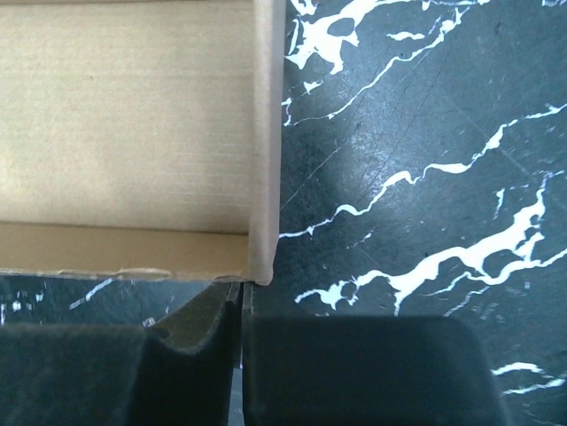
Give the depth of the spot at pixel column 122, row 167 relative to the camera. Measure in inches. No need to be exact. Leave out the unit.

6

camera to the spot at pixel column 502, row 211 distance pls
Measure in inches. No need to be exact. Leave out the unit.

6

Depth estimate for the spot at pixel column 428, row 144, please. Measure in inches. No need to be exact. Leave out the unit.

6

